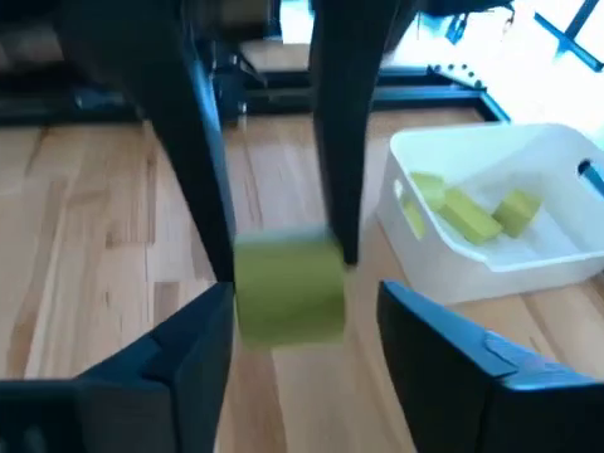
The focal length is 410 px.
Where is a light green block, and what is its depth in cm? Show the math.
Location: (462, 213)
Endpoints: (456, 230), (478, 205)
Size in the image = √((478 - 456)² + (230 - 205)²) = 33 px
True size ≈ 3.3 cm
Distance from the camera = focal length · true size / size in the image = 410 · 3.3 / 33 = 41.0 cm
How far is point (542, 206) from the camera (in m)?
0.435
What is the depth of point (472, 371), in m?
0.065
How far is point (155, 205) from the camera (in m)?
0.399
